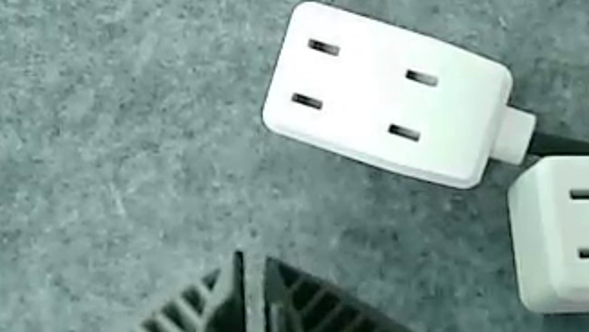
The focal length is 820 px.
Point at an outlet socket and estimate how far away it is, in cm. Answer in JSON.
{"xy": [385, 95], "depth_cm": 17.1}
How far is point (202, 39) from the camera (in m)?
0.205
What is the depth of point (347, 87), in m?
0.173
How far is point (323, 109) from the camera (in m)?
0.174
